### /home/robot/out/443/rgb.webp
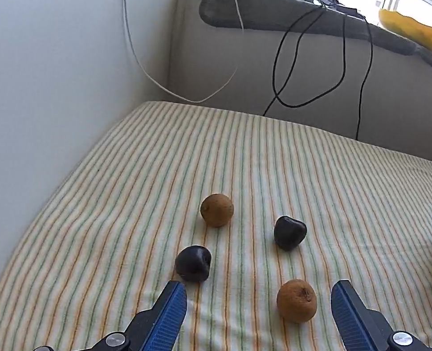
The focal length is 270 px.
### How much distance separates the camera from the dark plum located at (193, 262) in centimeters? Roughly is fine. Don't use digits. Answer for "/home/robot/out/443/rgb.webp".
Sixteen centimetres

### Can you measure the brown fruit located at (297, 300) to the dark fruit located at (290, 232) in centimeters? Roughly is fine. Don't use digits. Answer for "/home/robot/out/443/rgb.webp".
Six centimetres

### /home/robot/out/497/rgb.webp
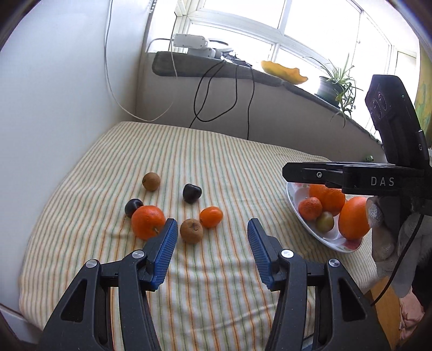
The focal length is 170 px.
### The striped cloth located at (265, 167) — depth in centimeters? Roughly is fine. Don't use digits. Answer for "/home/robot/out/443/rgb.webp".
Twenty-nine centimetres

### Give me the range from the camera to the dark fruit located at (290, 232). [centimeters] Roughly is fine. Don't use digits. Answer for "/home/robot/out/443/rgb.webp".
Nineteen centimetres

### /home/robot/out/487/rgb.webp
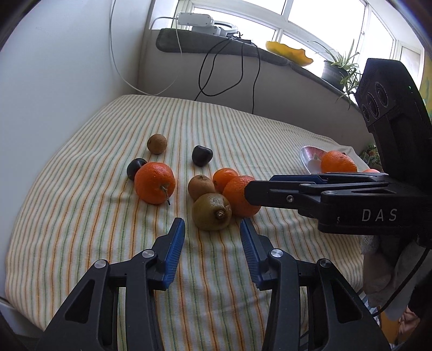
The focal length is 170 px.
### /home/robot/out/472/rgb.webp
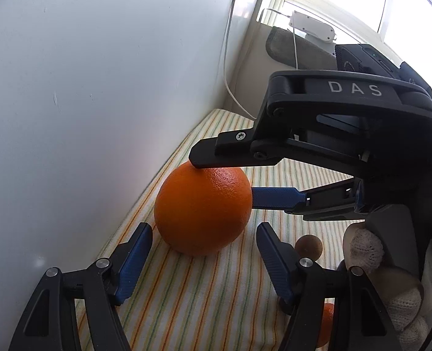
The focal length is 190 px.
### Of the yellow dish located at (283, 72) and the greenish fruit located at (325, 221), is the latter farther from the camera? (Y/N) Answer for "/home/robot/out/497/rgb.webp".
N

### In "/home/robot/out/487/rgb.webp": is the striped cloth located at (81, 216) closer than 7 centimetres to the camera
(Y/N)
N

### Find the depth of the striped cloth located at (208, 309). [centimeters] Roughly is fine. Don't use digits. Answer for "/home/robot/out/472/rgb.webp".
Ten centimetres

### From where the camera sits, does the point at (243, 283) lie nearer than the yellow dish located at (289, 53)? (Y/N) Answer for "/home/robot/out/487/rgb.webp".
Y

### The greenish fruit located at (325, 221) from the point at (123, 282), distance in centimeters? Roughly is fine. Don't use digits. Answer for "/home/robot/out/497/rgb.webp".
Twenty-five centimetres

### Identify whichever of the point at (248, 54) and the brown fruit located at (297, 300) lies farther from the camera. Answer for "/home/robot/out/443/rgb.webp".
The point at (248, 54)

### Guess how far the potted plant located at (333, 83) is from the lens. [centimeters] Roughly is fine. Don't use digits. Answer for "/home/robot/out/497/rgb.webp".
Forty-four centimetres

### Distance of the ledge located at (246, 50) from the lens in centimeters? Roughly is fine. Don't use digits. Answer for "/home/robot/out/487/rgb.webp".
Thirty-eight centimetres

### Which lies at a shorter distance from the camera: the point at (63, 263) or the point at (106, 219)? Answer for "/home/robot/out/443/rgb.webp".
The point at (63, 263)

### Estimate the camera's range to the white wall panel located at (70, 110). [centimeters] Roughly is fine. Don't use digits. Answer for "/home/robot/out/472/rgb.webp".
Five centimetres

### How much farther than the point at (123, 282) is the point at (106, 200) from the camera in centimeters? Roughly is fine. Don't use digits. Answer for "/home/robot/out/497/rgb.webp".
Thirteen centimetres

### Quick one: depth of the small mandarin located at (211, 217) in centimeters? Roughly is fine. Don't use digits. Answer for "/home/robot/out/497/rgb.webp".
Eighteen centimetres

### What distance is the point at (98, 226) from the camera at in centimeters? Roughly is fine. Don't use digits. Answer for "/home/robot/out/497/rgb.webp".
Fifteen centimetres

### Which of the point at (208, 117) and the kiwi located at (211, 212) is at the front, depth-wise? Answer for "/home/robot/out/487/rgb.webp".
The kiwi located at (211, 212)

